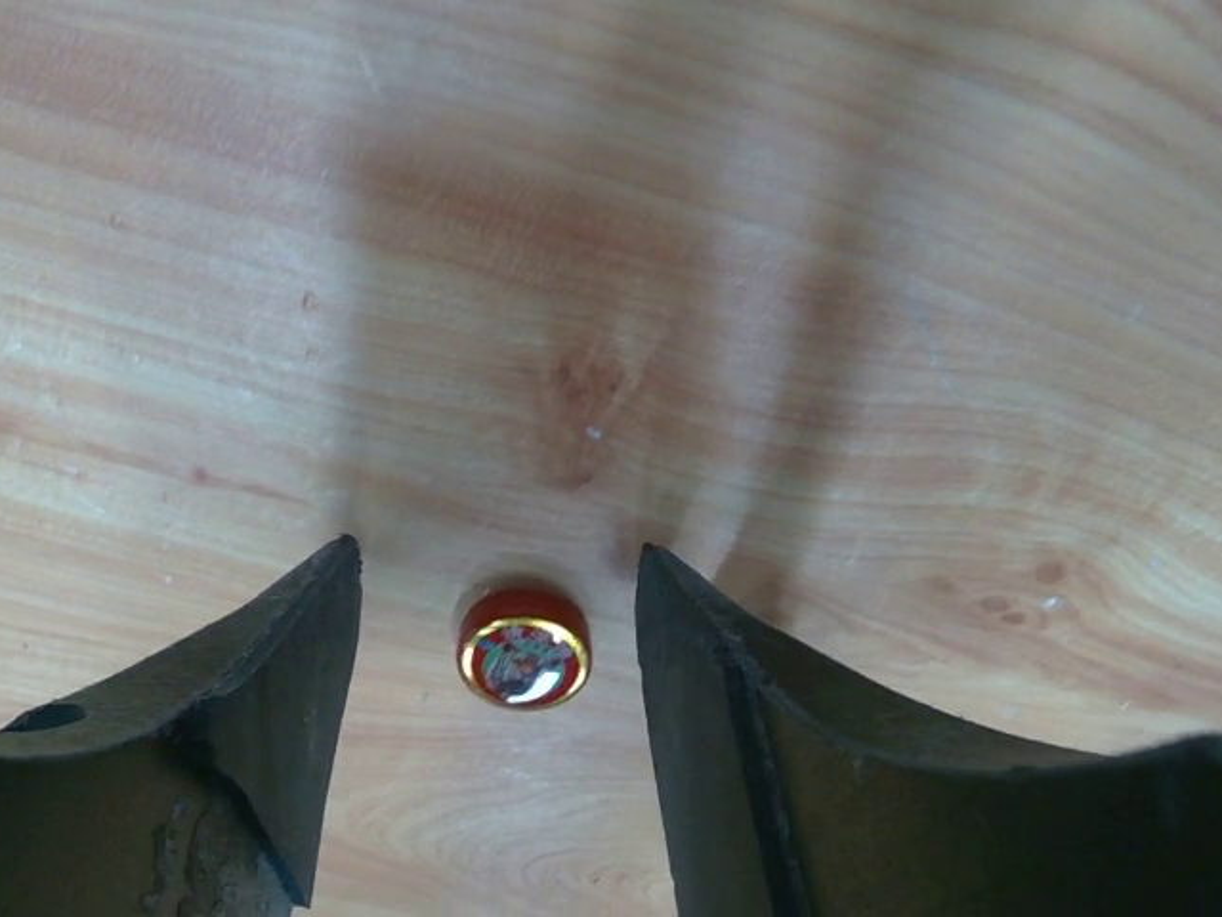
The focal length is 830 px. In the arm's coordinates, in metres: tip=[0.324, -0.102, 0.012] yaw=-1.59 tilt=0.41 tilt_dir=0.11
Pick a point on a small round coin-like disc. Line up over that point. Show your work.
Small round coin-like disc: at (524, 631)
Going straight down, the gripper lands at: (495, 552)
Offset right in the image ≈ 0.006 m
Offset up in the image ≈ -0.012 m
Image right, in the arm's axes = (cos(yaw), sin(yaw)) = (cos(-1.59), sin(-1.59)) = (-0.019, -1.000)
Image up, in the arm's axes = (-sin(yaw), cos(yaw)) = (1.000, -0.019)
Move = offset right * image right + offset up * image up = 0.006 * (-0.019, -1.000) + (-0.012) * (1.000, -0.019) = (-0.012, -0.006) m
Target = tip + move = (0.324, -0.102) + (-0.012, -0.006) = (0.312, -0.108) m
Length of the move = sqrt((-0.012)^2 + (-0.006)^2) = 0.013 m
Lined up before the move (within 0.02 m)? 0.013 < 0.02, so yes
